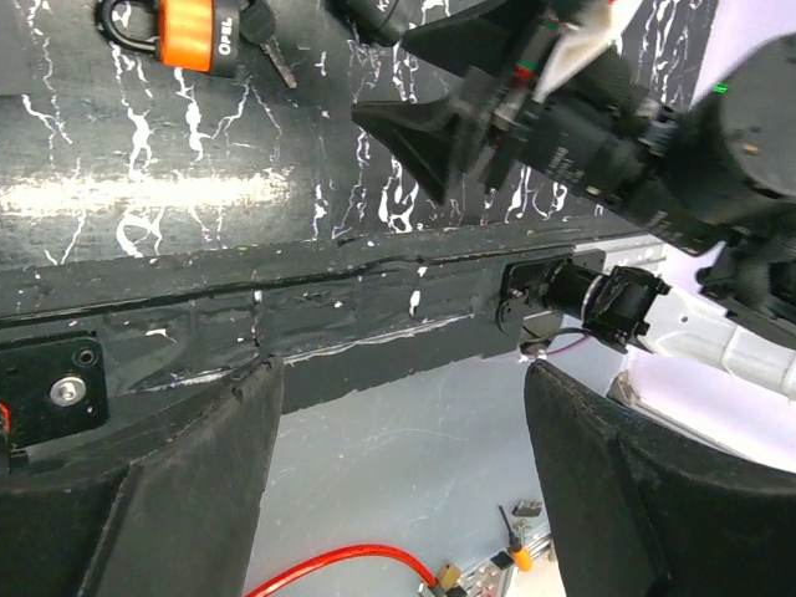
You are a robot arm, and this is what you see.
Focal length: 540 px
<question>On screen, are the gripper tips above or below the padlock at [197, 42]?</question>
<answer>below</answer>
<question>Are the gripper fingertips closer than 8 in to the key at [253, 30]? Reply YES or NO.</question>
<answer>NO</answer>
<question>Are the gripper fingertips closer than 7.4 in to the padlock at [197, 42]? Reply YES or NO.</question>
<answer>NO</answer>
